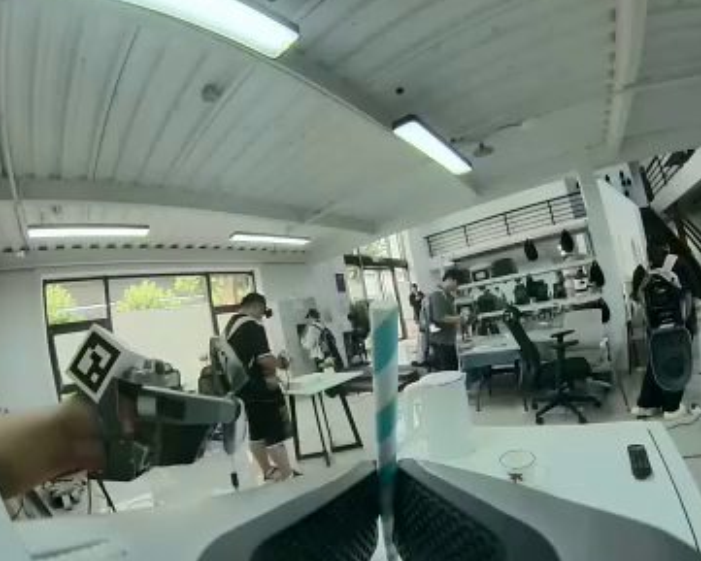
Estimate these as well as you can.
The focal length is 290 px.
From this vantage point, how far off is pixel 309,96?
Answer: 1995 millimetres
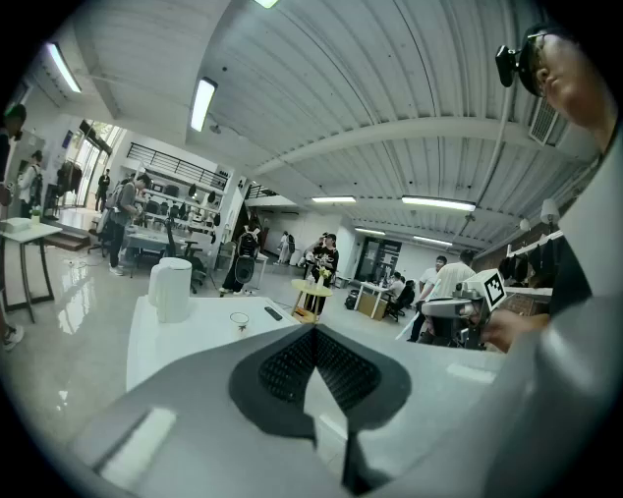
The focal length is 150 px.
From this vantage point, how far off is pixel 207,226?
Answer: 2952 millimetres
